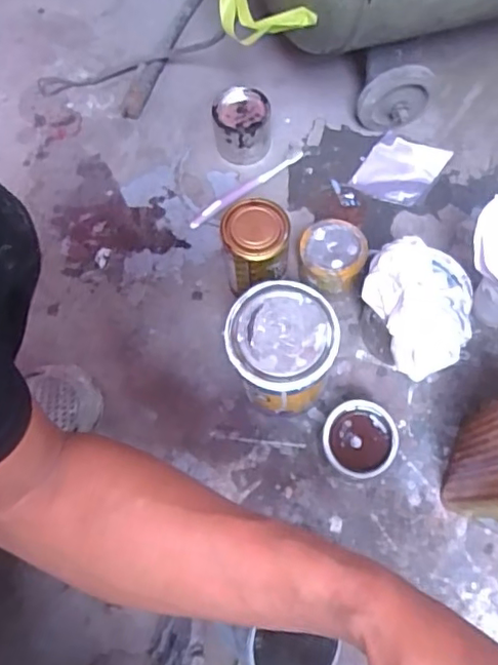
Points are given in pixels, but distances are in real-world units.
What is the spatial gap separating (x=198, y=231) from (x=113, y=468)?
44.8 cm

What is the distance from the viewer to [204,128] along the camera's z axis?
0.800 m

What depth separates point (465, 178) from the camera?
767 millimetres

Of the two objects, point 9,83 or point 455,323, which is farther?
point 9,83

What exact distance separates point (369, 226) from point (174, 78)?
374mm

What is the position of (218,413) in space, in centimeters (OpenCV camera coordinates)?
(-3.3, 8.7, 68.4)

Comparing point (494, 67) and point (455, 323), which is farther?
point (494, 67)

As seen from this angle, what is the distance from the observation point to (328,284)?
0.666 metres

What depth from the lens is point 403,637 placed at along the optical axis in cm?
28.8

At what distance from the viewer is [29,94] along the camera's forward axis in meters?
0.845

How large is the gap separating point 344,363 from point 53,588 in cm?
38.1

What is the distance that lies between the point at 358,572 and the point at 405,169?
1.922 feet

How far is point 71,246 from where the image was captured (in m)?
0.760

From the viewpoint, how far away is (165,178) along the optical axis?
0.787 m

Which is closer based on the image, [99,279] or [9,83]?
[99,279]

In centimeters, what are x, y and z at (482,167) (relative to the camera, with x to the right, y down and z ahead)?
(31.8, -22.5, 76.9)

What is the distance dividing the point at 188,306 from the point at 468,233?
0.370 m

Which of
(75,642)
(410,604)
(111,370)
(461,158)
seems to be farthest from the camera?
(461,158)

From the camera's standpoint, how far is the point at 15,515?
1.178 ft

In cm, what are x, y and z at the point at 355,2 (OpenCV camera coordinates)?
(9.8, -30.6, 50.9)

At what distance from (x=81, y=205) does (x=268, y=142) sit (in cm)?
26.8

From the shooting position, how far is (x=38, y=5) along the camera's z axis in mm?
914

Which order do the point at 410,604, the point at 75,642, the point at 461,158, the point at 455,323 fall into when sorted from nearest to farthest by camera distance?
the point at 410,604
the point at 455,323
the point at 75,642
the point at 461,158
